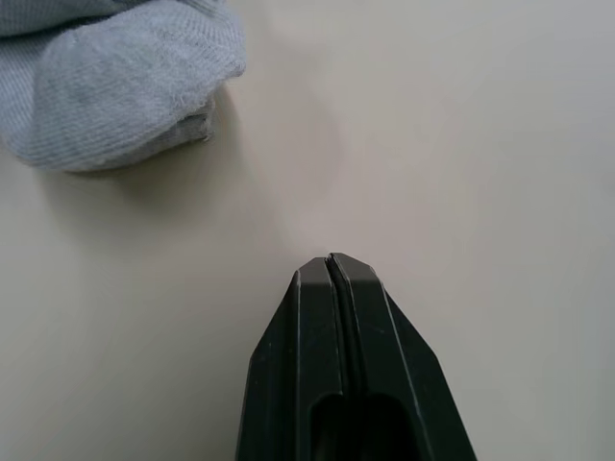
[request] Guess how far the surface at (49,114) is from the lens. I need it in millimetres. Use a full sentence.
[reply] The surface at (49,114) lies at roughly 82 millimetres from the camera.
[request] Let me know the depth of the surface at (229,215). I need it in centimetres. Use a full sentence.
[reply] The distance from the camera to the surface at (229,215) is 11.4 centimetres.
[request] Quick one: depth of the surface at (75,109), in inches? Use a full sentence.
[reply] In this image, the depth of the surface at (75,109) is roughly 3.2 inches.
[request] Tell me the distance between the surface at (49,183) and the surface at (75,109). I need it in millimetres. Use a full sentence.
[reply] The surface at (75,109) lies at a distance from the surface at (49,183) of about 51 millimetres.
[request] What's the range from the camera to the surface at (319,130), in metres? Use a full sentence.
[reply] From the viewpoint of this photo, the surface at (319,130) is 0.127 metres away.
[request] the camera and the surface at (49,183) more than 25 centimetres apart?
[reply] no
